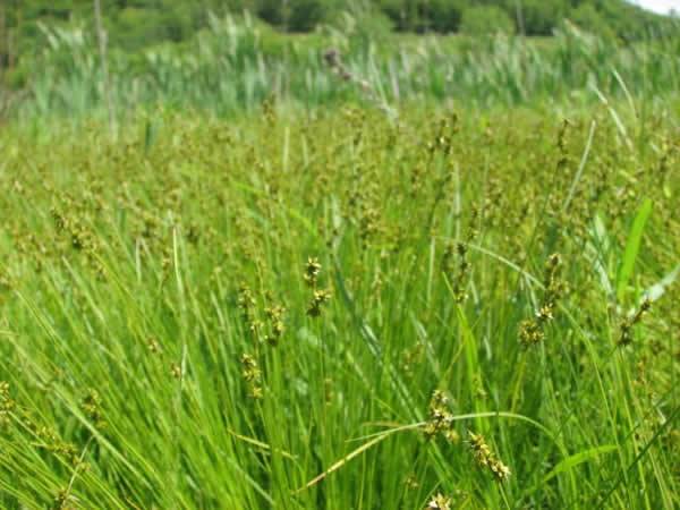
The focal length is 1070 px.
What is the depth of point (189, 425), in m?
0.740
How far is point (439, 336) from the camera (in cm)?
88.1
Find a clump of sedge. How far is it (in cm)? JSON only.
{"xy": [487, 457], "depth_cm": 55.0}
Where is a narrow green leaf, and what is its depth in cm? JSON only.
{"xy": [632, 247], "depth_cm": 82.5}
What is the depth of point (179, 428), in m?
0.727
